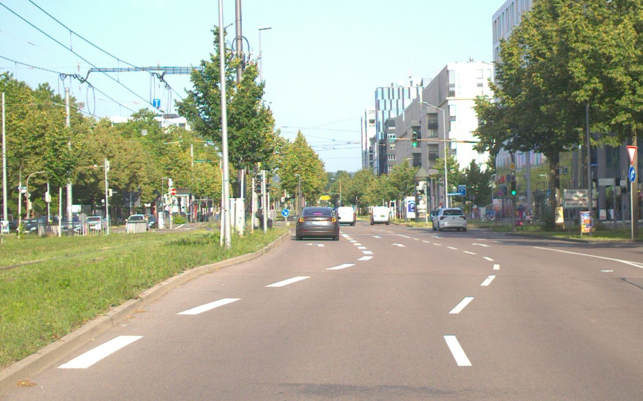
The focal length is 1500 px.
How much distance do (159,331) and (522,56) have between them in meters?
63.9

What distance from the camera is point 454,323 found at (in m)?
17.7

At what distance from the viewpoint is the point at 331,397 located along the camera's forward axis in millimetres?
11378

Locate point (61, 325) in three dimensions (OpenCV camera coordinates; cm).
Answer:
(-269, 129, 1558)

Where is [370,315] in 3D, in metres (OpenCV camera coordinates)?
(0.61, 1.45, 19.03)

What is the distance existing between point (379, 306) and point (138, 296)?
329 centimetres

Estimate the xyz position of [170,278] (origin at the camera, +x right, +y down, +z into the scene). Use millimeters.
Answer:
(-2493, 1271, 24795)

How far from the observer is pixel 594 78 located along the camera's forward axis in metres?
57.3

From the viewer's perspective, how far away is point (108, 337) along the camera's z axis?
1590 centimetres

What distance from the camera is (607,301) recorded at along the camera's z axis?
2128 cm

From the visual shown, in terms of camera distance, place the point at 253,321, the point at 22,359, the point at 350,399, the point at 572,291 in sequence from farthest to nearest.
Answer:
the point at 572,291
the point at 253,321
the point at 22,359
the point at 350,399

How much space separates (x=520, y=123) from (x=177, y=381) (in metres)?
67.9

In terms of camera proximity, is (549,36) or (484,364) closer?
(484,364)

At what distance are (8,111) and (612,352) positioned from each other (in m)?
46.2

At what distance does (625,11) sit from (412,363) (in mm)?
47722

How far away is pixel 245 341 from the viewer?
15.7 m

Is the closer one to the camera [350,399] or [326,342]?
[350,399]

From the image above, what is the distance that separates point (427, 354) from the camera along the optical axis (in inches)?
567

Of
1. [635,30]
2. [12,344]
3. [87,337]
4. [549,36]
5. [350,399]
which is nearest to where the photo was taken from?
[350,399]

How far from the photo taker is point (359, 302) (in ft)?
69.3

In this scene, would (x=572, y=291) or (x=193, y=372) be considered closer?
(x=193, y=372)

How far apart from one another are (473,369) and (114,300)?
22.9ft

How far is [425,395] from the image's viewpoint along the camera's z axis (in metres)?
11.4
